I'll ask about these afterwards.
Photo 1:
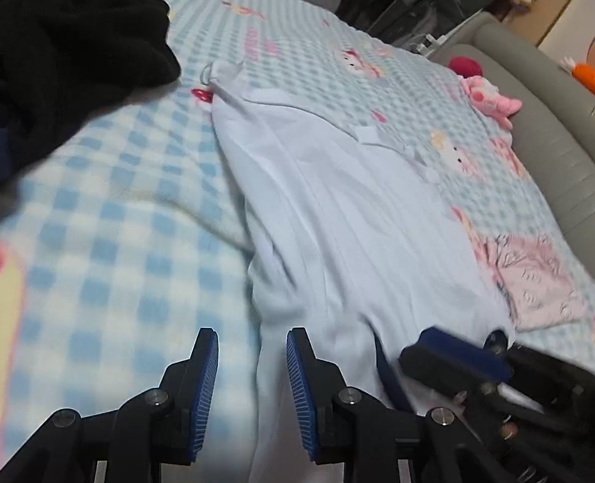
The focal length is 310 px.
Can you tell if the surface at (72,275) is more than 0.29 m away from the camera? No.
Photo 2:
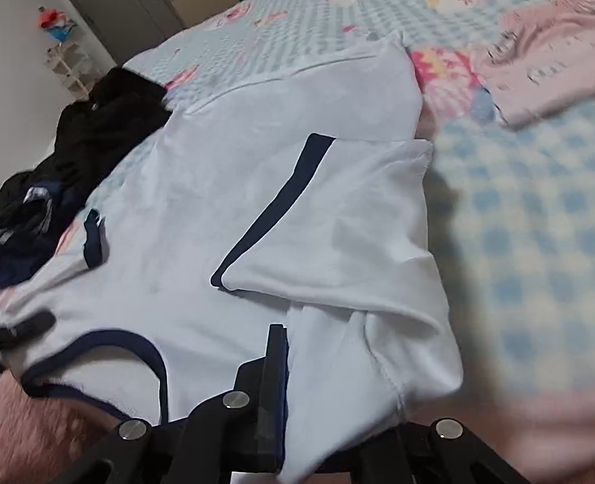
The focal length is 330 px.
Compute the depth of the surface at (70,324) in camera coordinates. 0.216 m.
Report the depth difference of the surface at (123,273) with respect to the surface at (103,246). -0.039 m.
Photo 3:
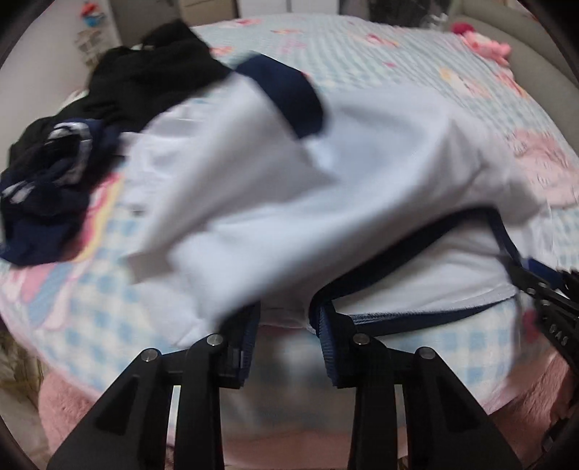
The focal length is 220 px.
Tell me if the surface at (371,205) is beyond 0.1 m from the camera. No.
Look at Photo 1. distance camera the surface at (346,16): 1.605 m.
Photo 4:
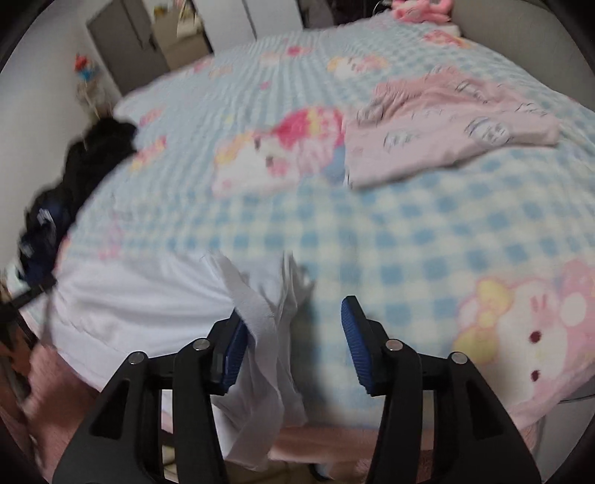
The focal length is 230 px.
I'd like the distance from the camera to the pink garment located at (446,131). 0.159 m.
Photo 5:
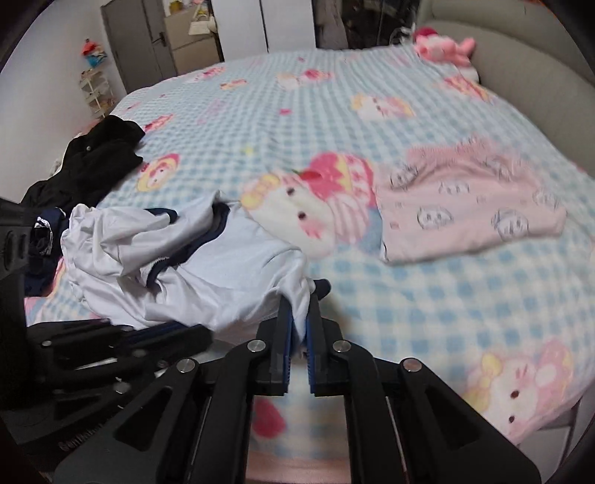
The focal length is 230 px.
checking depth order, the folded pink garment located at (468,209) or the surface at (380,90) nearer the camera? The folded pink garment located at (468,209).
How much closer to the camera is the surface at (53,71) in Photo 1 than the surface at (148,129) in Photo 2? 0.397 m.
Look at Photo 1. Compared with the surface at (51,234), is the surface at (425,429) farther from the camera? No.
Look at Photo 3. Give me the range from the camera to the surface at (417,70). 0.336 m.
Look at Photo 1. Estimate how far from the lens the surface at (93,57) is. 0.162 m.
